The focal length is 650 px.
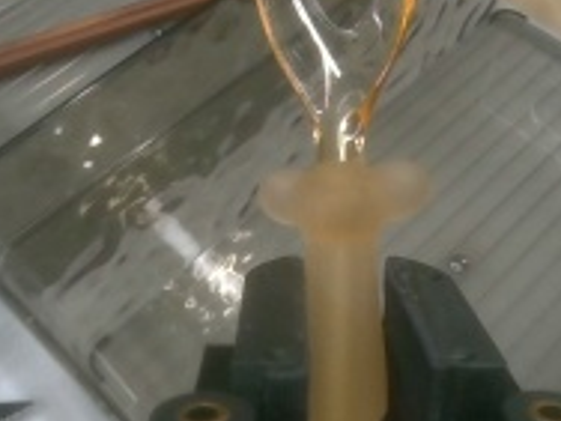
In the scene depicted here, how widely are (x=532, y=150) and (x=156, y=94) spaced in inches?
6.29

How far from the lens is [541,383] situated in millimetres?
225

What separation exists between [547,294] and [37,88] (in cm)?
24.2

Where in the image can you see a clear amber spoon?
(341, 207)

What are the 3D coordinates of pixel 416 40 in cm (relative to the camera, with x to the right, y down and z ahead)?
(5.9, -7.4, 28.9)

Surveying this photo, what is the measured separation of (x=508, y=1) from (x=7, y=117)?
0.242 metres

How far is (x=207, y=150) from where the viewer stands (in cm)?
22.3

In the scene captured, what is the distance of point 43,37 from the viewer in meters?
0.316

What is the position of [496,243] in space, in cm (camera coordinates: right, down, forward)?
(8.5, 1.3, 25.5)

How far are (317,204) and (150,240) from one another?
5.79 inches

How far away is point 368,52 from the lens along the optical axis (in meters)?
0.093

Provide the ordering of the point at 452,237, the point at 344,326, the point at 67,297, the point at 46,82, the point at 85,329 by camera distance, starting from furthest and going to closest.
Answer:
the point at 46,82, the point at 452,237, the point at 85,329, the point at 67,297, the point at 344,326

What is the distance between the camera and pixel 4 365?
239mm

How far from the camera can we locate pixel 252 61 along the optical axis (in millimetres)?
235

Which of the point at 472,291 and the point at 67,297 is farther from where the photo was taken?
the point at 472,291

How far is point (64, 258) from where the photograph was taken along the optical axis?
19.4 cm

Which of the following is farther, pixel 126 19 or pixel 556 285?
pixel 126 19

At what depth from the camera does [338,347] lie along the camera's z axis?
0.083 m
